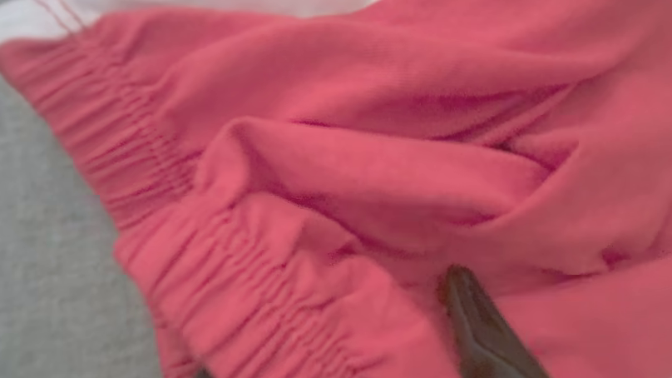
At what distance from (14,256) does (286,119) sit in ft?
0.237

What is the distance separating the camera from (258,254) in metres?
0.073

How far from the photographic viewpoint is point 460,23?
0.102 meters

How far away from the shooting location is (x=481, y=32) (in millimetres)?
101

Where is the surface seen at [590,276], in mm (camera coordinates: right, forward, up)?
(62, 93, -21)

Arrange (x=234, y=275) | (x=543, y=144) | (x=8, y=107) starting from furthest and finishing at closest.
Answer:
(x=8, y=107) > (x=543, y=144) > (x=234, y=275)

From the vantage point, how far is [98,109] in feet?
0.285

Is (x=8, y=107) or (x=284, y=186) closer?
(x=284, y=186)

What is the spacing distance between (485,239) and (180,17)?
0.265 ft

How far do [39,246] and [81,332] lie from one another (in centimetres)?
2.4

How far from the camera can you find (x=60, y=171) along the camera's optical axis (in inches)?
4.24

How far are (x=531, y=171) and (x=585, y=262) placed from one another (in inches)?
1.02

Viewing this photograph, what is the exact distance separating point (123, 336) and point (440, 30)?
4.05 inches

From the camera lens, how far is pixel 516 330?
0.088 meters

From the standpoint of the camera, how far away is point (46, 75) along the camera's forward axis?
3.43 inches

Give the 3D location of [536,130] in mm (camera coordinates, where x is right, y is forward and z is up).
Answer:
(50, 101, 15)

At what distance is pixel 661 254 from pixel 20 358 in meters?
0.159

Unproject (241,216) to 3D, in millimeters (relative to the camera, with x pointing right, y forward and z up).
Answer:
(-17, 76, -5)

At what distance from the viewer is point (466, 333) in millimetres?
77

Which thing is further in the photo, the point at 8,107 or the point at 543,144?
the point at 8,107

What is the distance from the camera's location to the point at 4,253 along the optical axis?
0.098m

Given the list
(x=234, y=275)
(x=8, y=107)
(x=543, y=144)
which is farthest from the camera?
(x=8, y=107)

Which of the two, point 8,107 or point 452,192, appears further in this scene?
point 8,107
